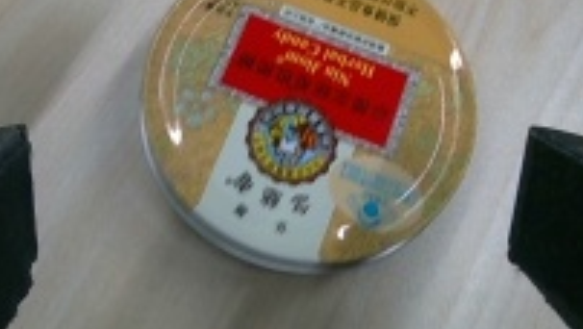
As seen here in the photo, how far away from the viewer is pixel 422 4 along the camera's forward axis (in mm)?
140

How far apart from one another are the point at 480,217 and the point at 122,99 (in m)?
0.09

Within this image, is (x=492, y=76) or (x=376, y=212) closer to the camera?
(x=376, y=212)

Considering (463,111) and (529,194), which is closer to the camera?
(529,194)

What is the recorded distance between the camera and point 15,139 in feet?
0.28

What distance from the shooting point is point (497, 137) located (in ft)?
0.53

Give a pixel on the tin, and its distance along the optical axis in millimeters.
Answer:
(310, 105), 129 millimeters

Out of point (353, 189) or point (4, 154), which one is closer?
point (4, 154)

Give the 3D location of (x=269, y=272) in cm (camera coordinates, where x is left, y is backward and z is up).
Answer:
(0.5, -14.3, -2.4)

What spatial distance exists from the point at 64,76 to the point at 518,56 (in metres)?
0.12

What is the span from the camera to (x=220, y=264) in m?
0.14

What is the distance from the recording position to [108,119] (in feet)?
0.48

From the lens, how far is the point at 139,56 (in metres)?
0.15

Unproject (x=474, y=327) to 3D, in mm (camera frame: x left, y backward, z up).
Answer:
(-40, -148, -36)

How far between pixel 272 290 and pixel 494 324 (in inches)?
1.99

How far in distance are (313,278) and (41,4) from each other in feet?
0.31

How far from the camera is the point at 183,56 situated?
127 mm

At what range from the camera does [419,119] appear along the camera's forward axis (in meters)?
0.13
